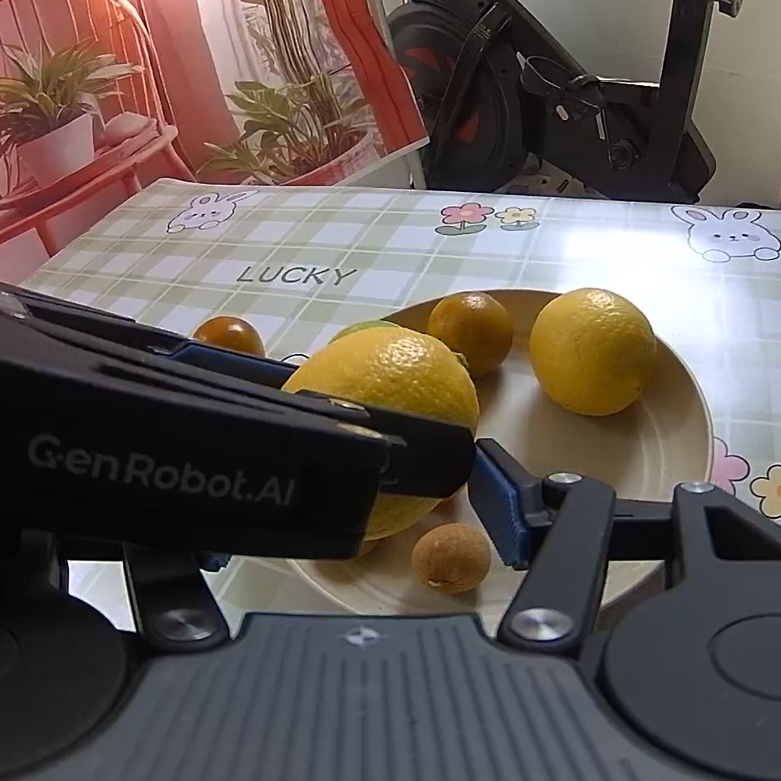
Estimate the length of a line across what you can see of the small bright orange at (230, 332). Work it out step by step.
Real span ≈ 3.6 cm
Edge pixels: (199, 325), (262, 340)
Span in pixels = √((262 - 199)² + (340 - 325)²) = 65 px
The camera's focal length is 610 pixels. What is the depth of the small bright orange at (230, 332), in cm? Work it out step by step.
Depth = focal length × real span / span in pixels = 610 × 3.6 / 65 = 33.8 cm
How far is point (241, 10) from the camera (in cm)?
99.8
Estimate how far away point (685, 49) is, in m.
0.761
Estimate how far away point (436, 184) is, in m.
1.384
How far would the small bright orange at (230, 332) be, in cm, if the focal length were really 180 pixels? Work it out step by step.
Depth = focal length × real span / span in pixels = 180 × 3.6 / 65 = 10.0 cm
